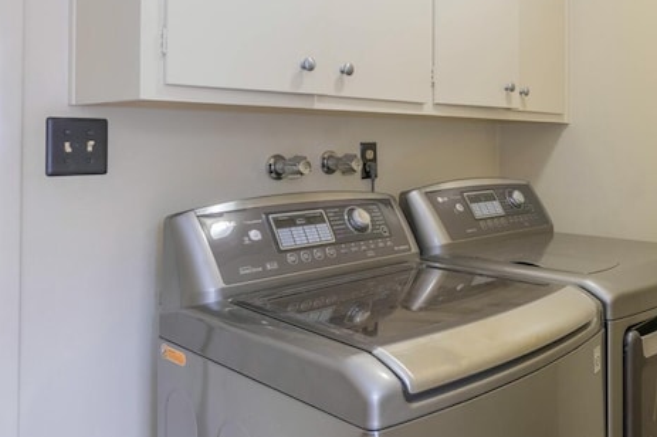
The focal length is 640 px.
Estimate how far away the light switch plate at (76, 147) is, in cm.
135.4
